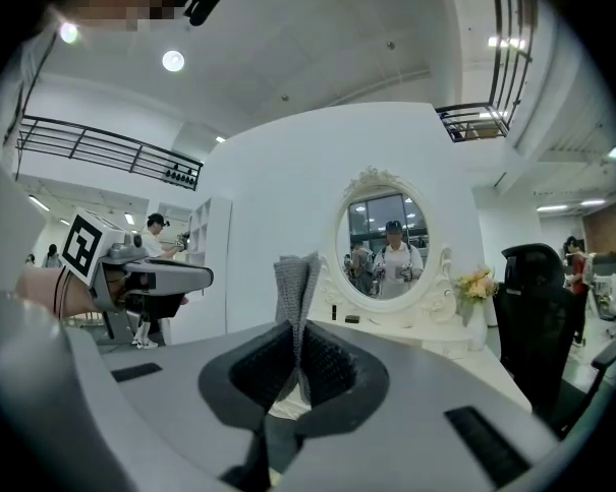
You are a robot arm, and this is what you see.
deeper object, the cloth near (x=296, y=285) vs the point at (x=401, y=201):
point at (x=401, y=201)
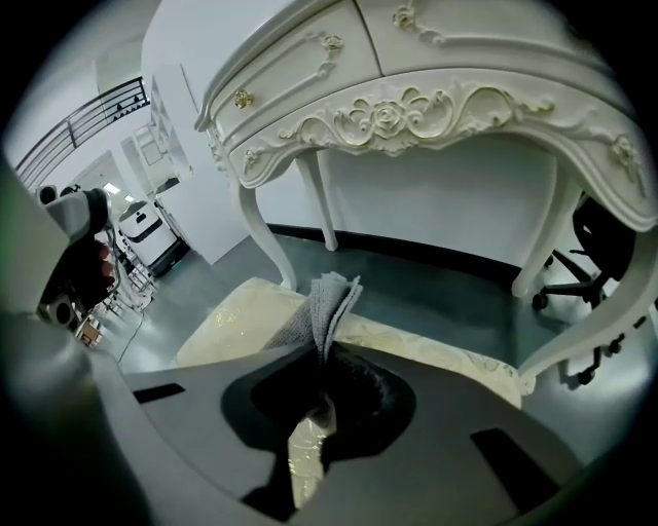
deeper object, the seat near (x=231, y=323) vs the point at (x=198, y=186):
point at (x=198, y=186)
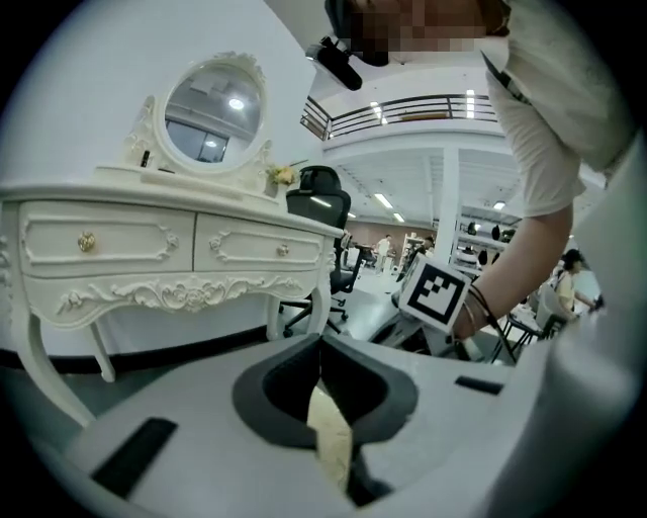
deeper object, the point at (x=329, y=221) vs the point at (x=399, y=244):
point at (x=399, y=244)
